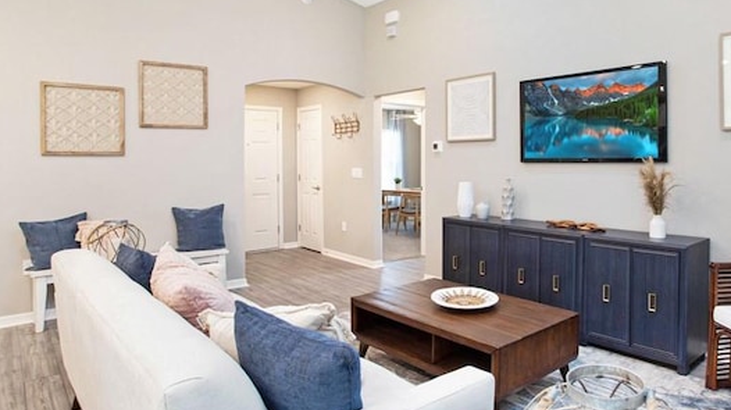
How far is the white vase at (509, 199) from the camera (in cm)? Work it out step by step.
Edge pixels: (508, 178), (508, 220)
Real size ≈ 37.6 cm
Size in pixels = 220 - 178 = 42 px
Focal length ≈ 510 px
Distance = focal length · real size / size in pixels = 510 · 37.6 / 42 = 456.6 cm
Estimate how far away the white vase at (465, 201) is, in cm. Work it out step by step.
Edge pixels: (465, 181), (465, 218)
Real size ≈ 35.1 cm
Size in pixels = 218 - 181 = 37 px
Distance = focal length · real size / size in pixels = 510 · 35.1 / 37 = 483.8 cm
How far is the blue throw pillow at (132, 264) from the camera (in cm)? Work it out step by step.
Edge pixels: (114, 259), (152, 274)
Real size ≈ 19.4 cm
Size in pixels = √((152 - 114)² + (274 - 259)²) = 41 px
Distance = focal length · real size / size in pixels = 510 · 19.4 / 41 = 241.3 cm
